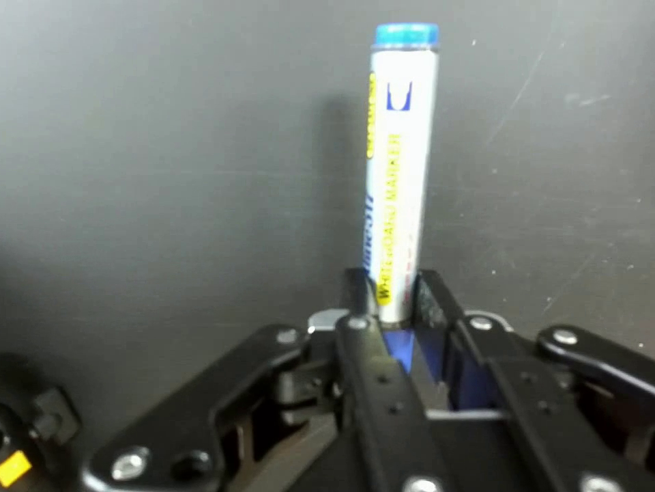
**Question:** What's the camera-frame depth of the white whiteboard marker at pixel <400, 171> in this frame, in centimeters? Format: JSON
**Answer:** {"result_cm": 14.7}

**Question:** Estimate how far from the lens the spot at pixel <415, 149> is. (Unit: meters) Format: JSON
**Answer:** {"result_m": 0.145}

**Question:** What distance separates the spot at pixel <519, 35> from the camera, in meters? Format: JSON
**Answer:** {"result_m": 0.195}

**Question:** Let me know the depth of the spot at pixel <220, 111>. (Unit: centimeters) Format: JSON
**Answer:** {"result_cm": 19.0}

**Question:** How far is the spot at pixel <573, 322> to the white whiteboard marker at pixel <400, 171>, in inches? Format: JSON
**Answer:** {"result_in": 5.4}

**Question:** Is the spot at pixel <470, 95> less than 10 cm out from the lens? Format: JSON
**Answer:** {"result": false}

